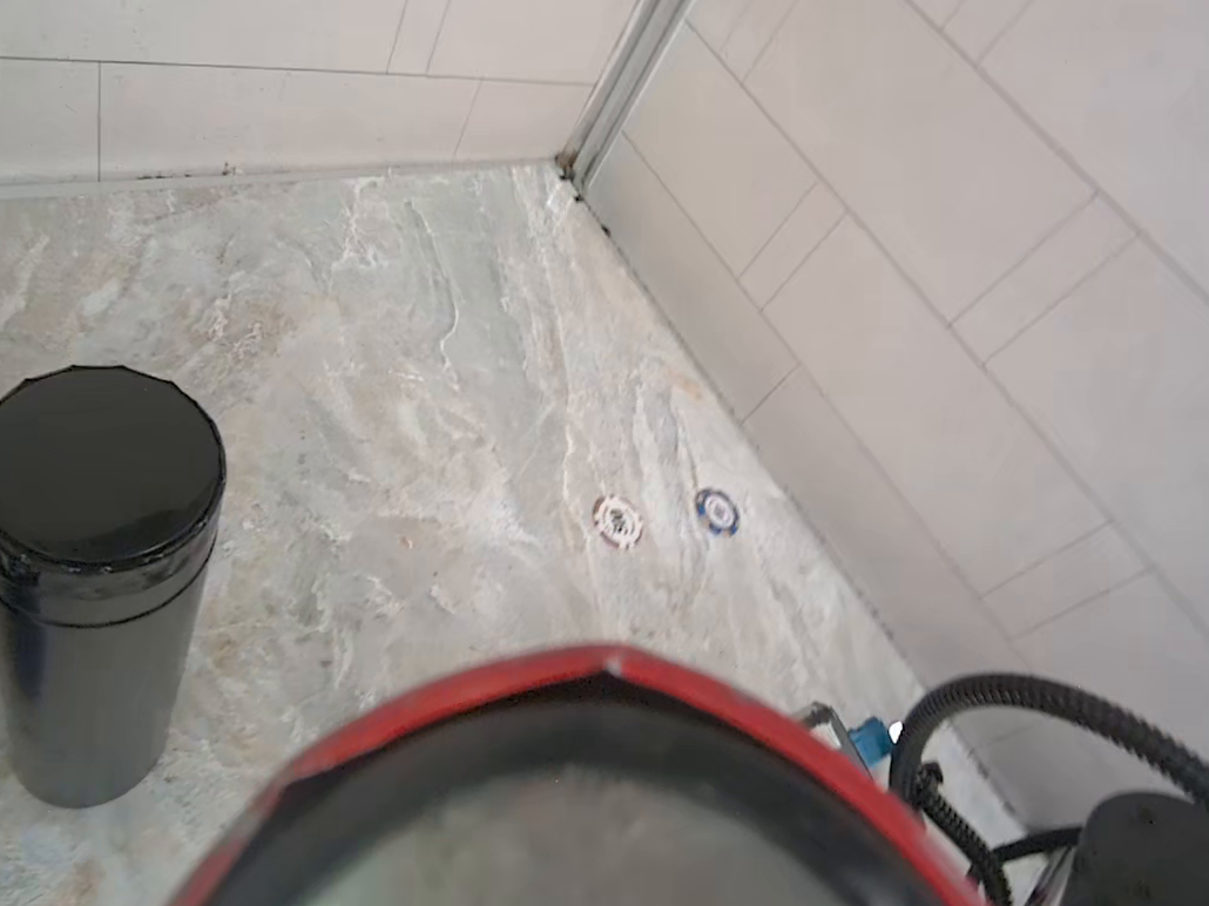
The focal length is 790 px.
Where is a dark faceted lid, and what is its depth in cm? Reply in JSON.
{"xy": [98, 460], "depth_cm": 21.4}
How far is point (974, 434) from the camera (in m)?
0.593
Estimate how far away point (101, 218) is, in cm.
52.1
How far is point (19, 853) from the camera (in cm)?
32.9
